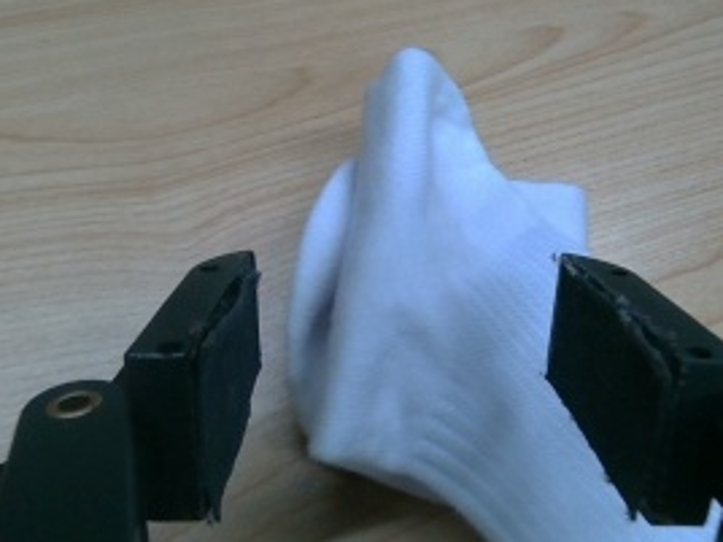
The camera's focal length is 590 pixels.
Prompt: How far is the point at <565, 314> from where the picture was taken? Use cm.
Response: 9.4 cm

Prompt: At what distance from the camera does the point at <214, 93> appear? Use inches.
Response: 6.7 in

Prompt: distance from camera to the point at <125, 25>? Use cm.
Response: 18.0 cm

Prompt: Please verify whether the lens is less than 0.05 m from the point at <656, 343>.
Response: no

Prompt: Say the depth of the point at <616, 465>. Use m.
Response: 0.079 m

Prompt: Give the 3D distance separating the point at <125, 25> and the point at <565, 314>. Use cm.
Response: 16.0 cm

